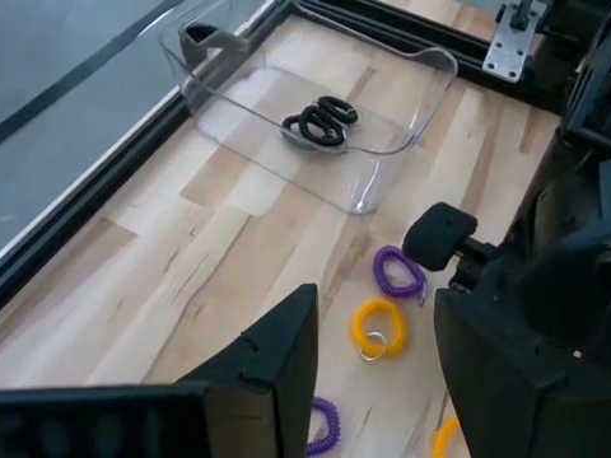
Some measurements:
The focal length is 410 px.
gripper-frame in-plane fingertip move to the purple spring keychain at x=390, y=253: 33 mm to the right, 103 mm down.
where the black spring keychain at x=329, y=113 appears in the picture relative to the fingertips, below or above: Above.
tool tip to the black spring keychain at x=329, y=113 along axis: 400 mm.
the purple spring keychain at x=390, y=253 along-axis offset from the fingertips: 279 mm.
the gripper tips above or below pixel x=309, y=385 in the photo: Above.
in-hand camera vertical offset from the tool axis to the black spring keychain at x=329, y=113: 22 mm up.
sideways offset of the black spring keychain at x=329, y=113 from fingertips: 30 mm to the left.
